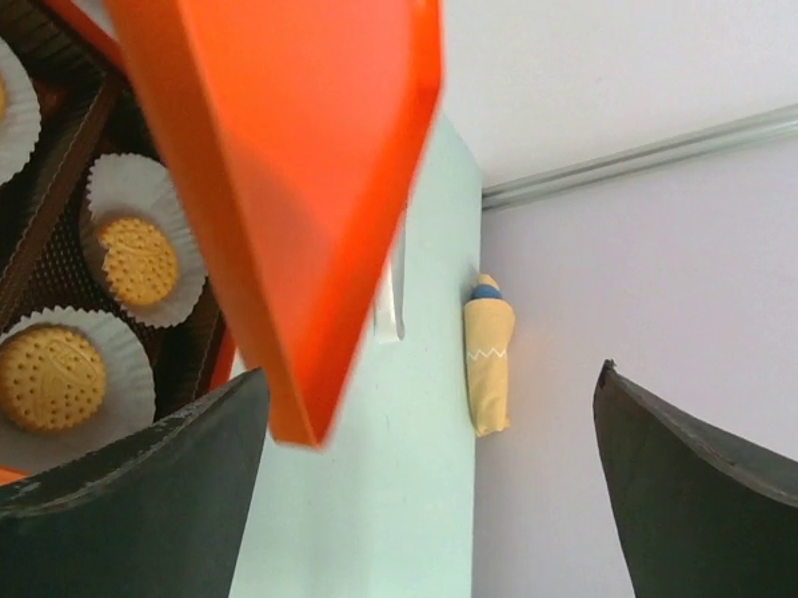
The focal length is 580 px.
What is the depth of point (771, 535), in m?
0.072
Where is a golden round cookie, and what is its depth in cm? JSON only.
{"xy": [48, 373], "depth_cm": 26.0}
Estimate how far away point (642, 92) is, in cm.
75.3
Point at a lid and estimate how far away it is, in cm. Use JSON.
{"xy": [327, 119], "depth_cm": 24.7}
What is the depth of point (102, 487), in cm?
7.7
